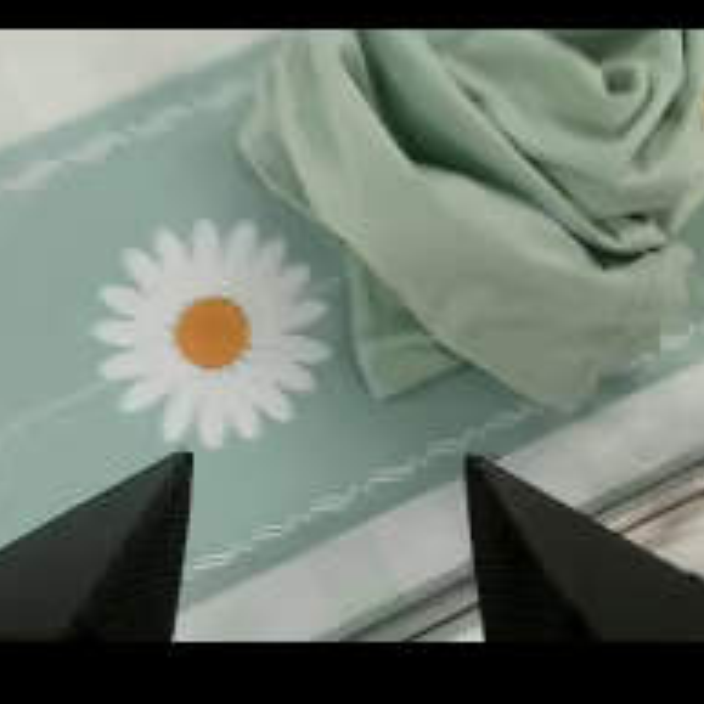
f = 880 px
distance from camera to point x=578, y=381 (cm): 43.9
d(point x=574, y=322, point x=578, y=381) (cm): 4.2
nearest pick (point x=23, y=330, point x=574, y=162): point x=574, y=162
more distant of point x=614, y=213 / point x=249, y=93: point x=249, y=93
point x=614, y=213 to point x=23, y=330 straight line (cm): 29.3
point x=574, y=322 camera depth (cm): 40.9
